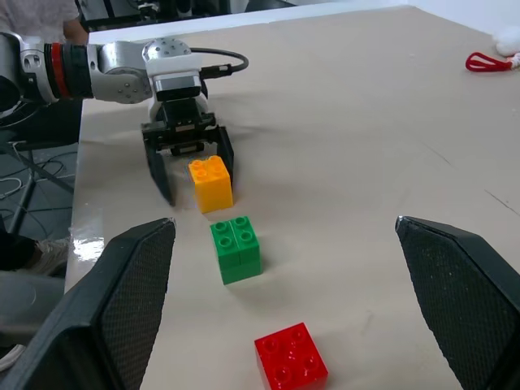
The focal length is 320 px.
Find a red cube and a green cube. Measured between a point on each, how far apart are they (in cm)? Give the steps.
Red cube: pixel (291, 365), depth ≈ 16.7 cm
Green cube: pixel (226, 247), depth ≈ 22.3 cm
Offset across the image ≈ 6.6 cm
Depth offset = 22.3 - 16.7 = 5.6 cm
Straight-line distance = √(offset across the image² + depth offset²) = √(6.6² + 5.6²) = 8.7 cm
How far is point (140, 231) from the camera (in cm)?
8.0
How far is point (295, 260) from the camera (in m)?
0.256
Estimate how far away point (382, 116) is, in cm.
42.0
